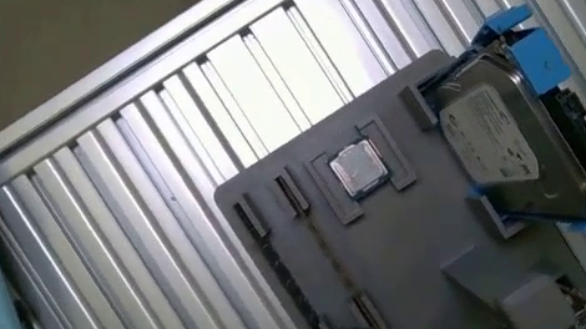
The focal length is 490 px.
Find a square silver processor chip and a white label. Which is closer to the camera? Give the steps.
Square silver processor chip: pixel (358, 166), depth ≈ 36.0 cm
White label: pixel (479, 127), depth ≈ 29.5 cm
Depths: 29.5 < 36.0
Closer: white label
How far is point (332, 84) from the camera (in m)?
0.377
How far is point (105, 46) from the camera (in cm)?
110.1
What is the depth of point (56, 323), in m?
0.378
